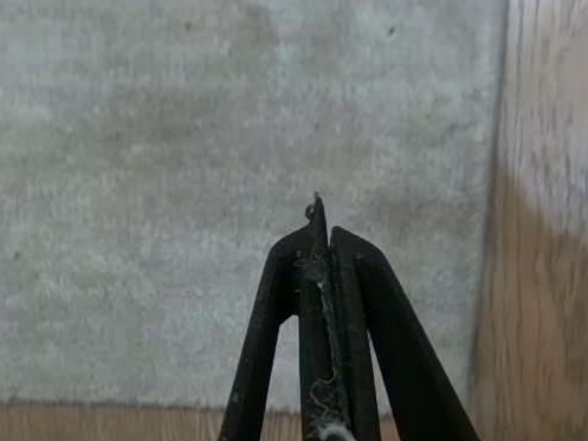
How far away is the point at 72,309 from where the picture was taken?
0.543 meters

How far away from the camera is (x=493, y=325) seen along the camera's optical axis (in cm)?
56.6

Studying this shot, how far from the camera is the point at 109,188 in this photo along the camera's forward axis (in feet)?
1.770

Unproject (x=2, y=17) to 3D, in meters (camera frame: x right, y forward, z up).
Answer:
(-0.202, 0.530, 0.139)

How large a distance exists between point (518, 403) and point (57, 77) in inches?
16.22

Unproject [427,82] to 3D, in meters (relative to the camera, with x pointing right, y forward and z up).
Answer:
(0.090, 0.542, 0.093)

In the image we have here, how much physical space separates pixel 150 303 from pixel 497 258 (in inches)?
10.03

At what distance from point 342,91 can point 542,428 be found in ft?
0.961

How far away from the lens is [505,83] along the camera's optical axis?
0.555 m

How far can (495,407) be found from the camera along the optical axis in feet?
1.871

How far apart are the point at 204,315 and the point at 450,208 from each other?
191 millimetres

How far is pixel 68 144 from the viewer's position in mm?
537

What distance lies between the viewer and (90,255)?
54.2 cm

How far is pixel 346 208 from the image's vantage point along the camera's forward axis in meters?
0.542

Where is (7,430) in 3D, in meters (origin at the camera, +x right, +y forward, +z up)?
(-0.219, 0.556, -0.161)

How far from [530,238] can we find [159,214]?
0.269 metres

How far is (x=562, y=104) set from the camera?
557 millimetres

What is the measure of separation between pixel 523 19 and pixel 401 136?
11.8 centimetres
